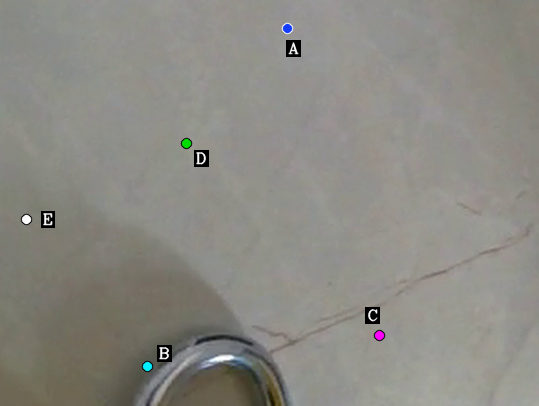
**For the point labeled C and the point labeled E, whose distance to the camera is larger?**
the point labeled C

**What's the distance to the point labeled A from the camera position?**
around 0.106 metres

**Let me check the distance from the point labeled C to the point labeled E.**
around 0.062 metres

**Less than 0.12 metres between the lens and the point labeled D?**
yes

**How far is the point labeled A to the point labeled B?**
around 0.052 metres

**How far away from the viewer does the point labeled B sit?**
around 0.096 metres

